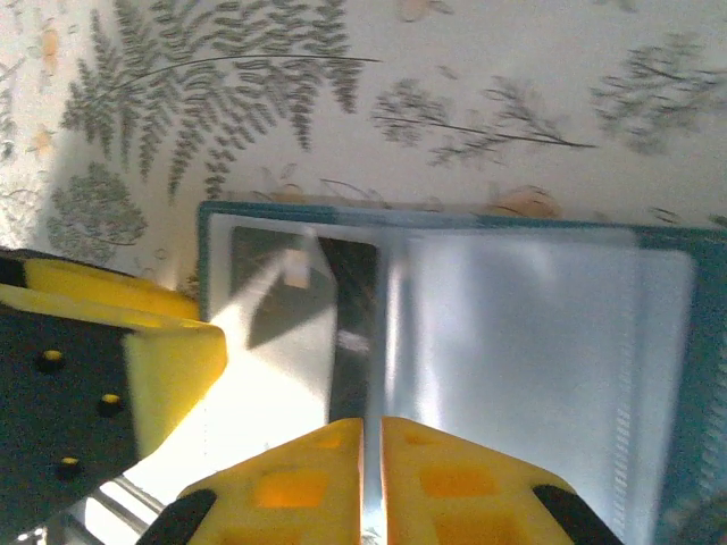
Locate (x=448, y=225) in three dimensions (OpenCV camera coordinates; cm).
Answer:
(2.2, -1.2, 11.8)

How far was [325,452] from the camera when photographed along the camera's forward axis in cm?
7.5

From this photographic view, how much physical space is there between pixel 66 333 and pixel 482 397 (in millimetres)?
102

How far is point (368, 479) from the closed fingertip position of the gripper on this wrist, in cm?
4.9

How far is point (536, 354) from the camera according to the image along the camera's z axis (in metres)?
0.106

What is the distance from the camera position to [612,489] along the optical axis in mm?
102

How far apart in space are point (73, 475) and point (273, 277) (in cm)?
7.3

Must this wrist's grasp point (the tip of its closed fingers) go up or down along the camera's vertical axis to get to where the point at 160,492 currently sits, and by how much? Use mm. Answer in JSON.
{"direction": "down", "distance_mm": 64}

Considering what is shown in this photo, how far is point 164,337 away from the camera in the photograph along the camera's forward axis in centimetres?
11.8

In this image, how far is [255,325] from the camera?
15.1 centimetres

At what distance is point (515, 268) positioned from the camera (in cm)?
10.9

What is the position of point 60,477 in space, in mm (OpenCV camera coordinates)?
(-74, 49, 106)

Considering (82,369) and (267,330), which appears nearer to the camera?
(82,369)

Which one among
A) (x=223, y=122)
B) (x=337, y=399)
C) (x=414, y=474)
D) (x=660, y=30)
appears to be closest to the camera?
(x=414, y=474)

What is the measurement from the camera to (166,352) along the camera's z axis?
118 millimetres

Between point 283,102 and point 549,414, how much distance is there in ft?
0.395

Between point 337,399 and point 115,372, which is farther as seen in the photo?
point 337,399

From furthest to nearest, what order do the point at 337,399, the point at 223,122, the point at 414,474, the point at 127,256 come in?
the point at 127,256 > the point at 223,122 > the point at 337,399 > the point at 414,474

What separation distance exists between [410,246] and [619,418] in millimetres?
64

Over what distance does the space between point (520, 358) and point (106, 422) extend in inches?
4.09

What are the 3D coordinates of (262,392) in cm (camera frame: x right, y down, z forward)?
(-3.6, 4.2, 15.4)

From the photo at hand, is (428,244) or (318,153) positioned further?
(318,153)

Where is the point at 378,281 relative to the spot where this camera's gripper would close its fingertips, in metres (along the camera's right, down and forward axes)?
(0.002, -0.033, 0.030)

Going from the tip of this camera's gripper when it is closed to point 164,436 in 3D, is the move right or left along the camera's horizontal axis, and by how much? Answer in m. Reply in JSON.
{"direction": "left", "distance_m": 0.056}

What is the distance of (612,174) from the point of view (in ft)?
0.336

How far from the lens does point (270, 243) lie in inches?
5.53
